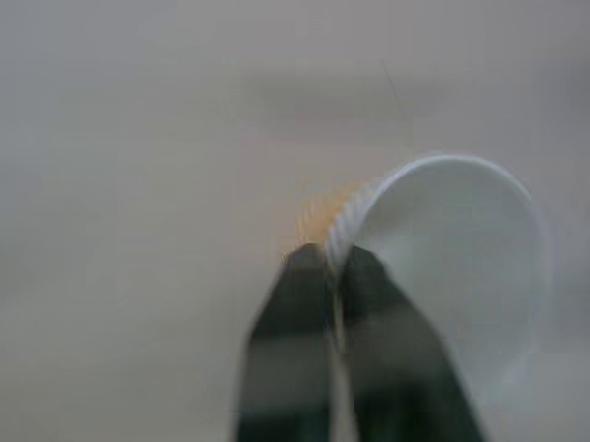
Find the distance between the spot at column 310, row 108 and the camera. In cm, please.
18.0

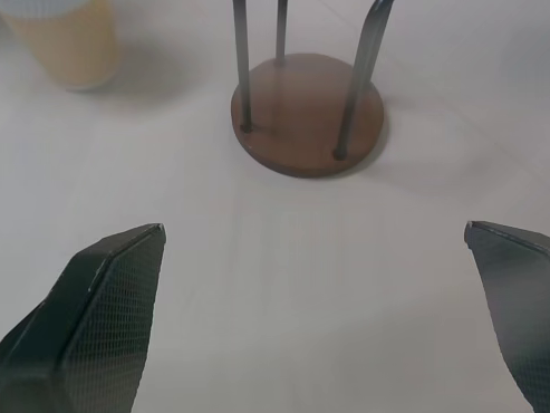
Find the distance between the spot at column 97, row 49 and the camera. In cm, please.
28.9

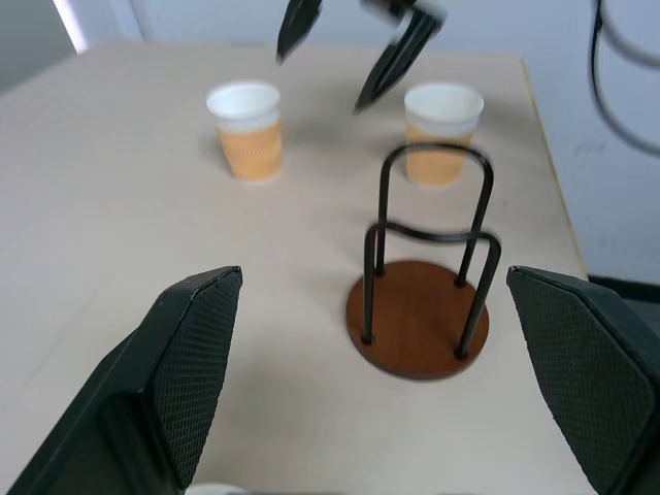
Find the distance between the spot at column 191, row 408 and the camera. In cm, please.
7.1

